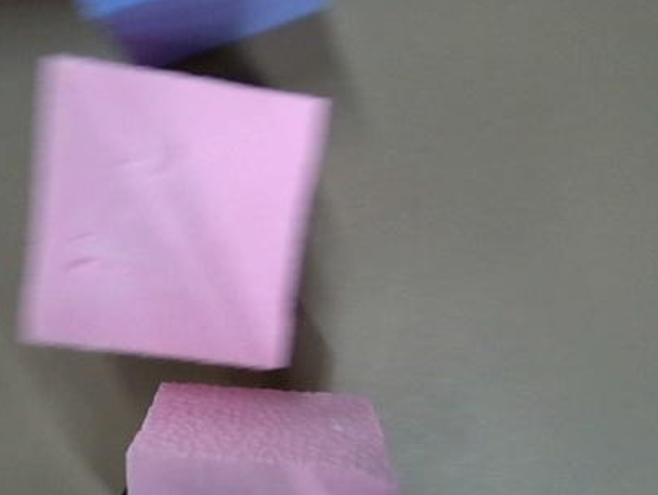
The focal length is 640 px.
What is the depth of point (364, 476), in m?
0.128
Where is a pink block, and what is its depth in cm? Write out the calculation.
Pixel: (174, 179)
Endpoints: (153, 355), (185, 76)
Span in the image = √((185 − 153)² + (355 − 76)²) = 281 px
Actual span ≈ 6.2 cm
Distance from the camera = focal length × actual span ÷ span in the image = 640 × 6.2 ÷ 281 = 14.1 cm
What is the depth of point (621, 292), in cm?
21.3
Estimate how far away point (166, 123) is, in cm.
13.8
